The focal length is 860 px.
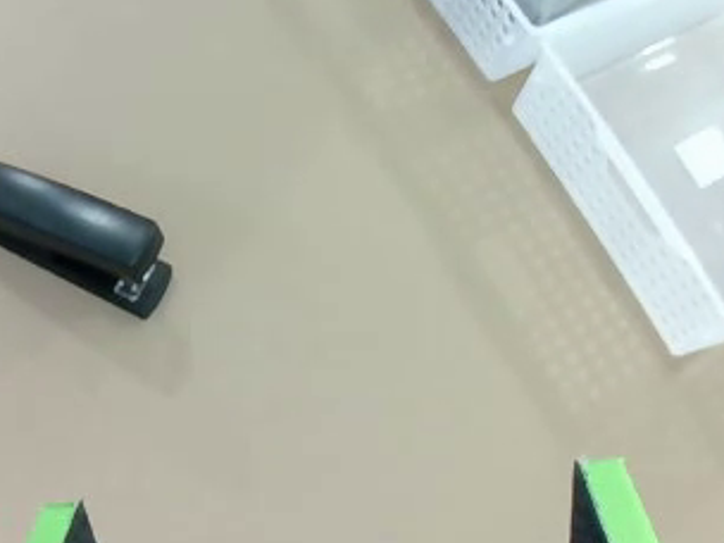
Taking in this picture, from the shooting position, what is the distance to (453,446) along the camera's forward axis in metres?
0.47

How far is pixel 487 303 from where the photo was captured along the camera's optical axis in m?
0.50

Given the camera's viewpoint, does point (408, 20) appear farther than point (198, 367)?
Yes

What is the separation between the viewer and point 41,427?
0.41 m

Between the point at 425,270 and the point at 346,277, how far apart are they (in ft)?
0.16

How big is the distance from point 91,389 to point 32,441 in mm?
41

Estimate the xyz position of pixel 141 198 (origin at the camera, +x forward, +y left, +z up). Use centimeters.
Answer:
(46.8, 12.2, 4.0)

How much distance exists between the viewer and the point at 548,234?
1.748 ft

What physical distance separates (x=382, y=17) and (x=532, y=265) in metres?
0.19

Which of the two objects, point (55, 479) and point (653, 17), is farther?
point (653, 17)

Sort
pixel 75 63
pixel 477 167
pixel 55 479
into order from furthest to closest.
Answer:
1. pixel 477 167
2. pixel 75 63
3. pixel 55 479

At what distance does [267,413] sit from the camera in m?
0.45

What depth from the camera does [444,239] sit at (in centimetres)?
51.1

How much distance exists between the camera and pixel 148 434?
0.43m

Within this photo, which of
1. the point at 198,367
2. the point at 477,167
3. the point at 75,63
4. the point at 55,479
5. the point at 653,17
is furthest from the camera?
the point at 653,17

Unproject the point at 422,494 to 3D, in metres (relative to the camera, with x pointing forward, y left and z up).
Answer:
(0.454, -0.034, -0.119)

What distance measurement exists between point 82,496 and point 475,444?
213 mm

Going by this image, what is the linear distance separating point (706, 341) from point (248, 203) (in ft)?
0.92

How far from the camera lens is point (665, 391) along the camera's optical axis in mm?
518

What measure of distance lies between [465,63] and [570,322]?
184 millimetres

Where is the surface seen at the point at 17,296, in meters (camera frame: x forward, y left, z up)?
(0.431, 0.181, -0.014)

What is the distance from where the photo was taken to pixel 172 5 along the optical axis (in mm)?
517
